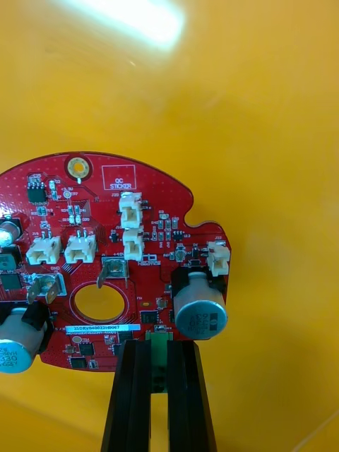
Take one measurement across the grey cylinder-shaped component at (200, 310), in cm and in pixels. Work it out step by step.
Real size ~ 2.2 cm
Opposite edges: (196, 271), (203, 339)
Apparent size = sqrt((203 - 196)**2 + (339 - 271)**2) = 68 px
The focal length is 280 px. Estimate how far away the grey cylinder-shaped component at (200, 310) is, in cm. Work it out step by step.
Distance = focal length * real size / apparent size = 280 * 2.2 / 68 = 9.1 cm
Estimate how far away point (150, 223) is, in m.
0.093
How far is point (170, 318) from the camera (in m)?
0.105
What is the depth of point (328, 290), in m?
0.130
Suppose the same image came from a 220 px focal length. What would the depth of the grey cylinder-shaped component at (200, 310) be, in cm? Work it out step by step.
Distance = focal length * real size / apparent size = 220 * 2.2 / 68 = 7.1 cm
